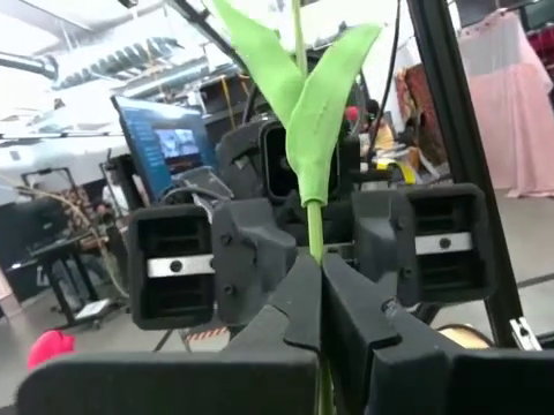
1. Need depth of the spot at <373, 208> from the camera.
0.179 m
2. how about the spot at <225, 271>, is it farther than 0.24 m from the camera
No
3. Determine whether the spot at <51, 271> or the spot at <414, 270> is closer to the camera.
The spot at <414, 270>
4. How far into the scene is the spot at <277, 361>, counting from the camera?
0.035 m
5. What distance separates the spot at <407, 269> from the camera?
0.176 m
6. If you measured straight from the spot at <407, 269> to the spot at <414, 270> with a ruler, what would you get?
0.006 m
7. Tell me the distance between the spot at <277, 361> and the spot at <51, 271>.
4.774 m
